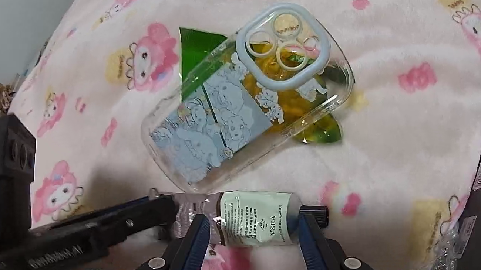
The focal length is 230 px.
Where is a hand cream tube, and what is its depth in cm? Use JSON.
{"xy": [256, 218], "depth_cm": 13.2}
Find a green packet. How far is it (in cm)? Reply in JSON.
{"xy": [197, 48], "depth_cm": 16.3}
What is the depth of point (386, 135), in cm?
12.9
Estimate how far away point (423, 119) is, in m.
0.12
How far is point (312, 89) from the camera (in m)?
0.13
